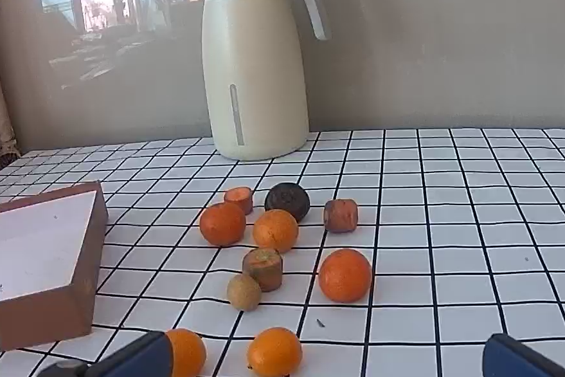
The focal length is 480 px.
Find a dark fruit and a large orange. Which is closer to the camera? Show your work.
Dark fruit: at (289, 197), depth ~ 45.1 cm
Large orange: at (346, 273), depth ~ 33.4 cm
Compare the depths: 33.4 < 45.1
Closer to the camera: large orange
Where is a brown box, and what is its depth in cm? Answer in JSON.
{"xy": [14, 267], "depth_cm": 41.1}
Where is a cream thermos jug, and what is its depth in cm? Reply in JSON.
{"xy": [250, 34], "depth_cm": 53.9}
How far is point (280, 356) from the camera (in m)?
0.274
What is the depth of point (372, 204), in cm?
48.2
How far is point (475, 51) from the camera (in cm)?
63.7
